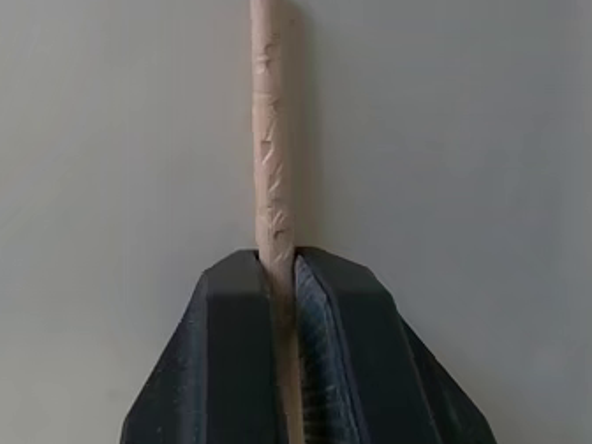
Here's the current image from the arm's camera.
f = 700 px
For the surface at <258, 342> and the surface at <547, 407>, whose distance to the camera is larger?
the surface at <547, 407>
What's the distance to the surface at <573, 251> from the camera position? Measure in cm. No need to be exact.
12 centimeters
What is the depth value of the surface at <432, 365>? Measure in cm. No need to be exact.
7 centimeters
